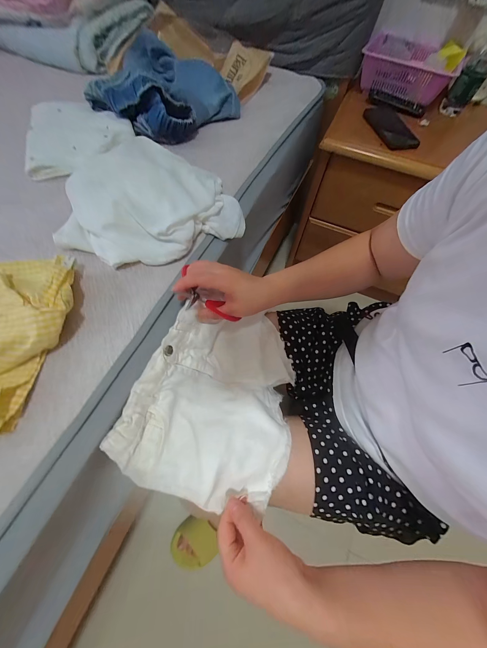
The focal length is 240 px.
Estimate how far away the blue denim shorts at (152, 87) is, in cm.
55.4
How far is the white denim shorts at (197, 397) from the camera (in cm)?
34.5
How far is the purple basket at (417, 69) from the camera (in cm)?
65.6
